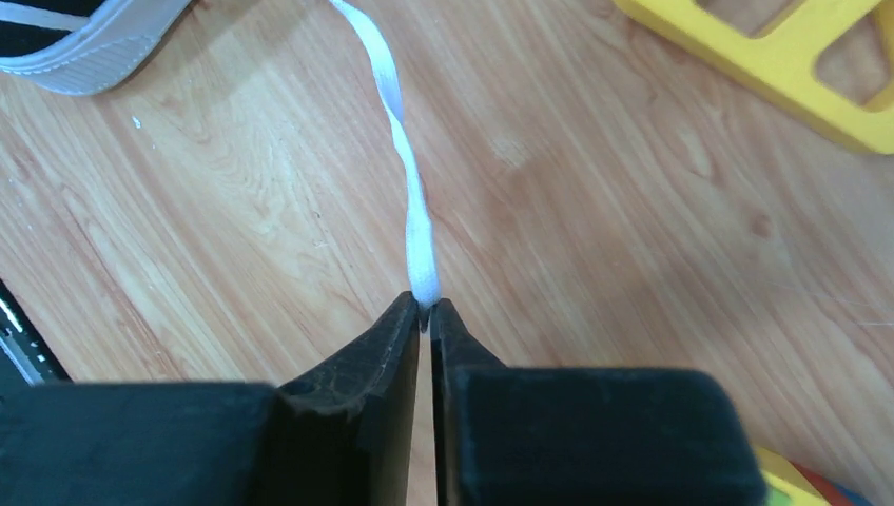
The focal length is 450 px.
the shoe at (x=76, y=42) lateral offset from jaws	Left by 157 mm
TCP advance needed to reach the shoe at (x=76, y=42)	116 mm
